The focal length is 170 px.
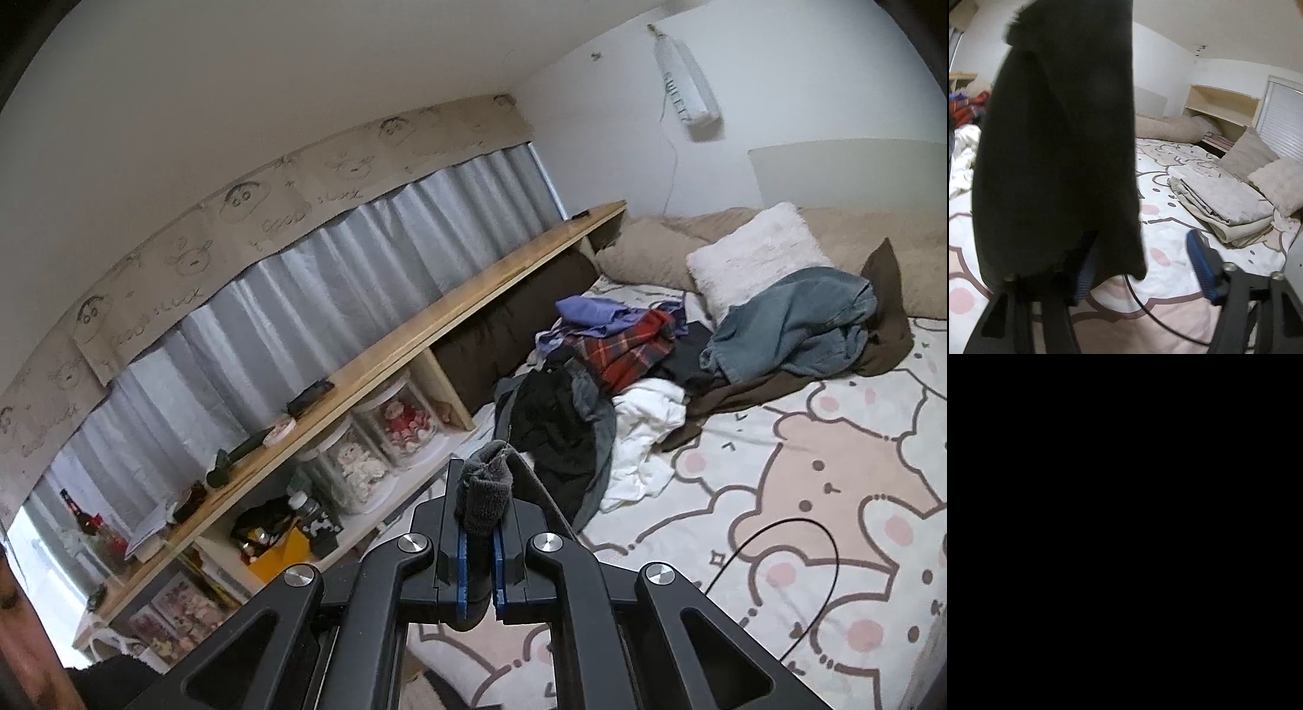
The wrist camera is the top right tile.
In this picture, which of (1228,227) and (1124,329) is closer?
(1124,329)

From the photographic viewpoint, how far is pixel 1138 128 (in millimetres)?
1206

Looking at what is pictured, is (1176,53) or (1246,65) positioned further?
(1176,53)

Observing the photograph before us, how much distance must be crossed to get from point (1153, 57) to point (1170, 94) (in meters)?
0.415

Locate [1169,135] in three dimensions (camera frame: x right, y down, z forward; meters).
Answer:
(0.338, -0.336, 1.333)

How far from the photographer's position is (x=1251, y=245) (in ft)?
1.102

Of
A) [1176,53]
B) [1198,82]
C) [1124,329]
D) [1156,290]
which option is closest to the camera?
[1124,329]

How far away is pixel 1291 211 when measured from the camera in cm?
52.8

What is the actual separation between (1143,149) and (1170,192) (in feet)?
1.516

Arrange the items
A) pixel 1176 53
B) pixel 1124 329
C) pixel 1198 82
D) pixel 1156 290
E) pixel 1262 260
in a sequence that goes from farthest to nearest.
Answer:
pixel 1198 82 > pixel 1176 53 > pixel 1262 260 > pixel 1156 290 > pixel 1124 329

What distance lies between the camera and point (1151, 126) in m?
1.261

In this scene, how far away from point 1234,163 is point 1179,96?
938mm

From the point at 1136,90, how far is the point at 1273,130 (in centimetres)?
114.8

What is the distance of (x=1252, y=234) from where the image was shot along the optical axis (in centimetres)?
35.5

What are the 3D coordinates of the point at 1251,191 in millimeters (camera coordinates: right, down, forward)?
(677, 68, 769)

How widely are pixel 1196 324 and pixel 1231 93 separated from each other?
1.609m

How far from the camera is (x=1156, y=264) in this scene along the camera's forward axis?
263 millimetres

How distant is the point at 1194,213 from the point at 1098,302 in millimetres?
348

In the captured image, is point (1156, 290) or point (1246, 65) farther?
point (1246, 65)

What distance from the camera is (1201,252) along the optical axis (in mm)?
84

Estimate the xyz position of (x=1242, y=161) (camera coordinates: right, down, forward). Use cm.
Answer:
(78.5, -11.7, 99.7)

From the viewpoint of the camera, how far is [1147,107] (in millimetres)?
1501

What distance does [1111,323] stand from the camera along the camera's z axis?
15.4cm
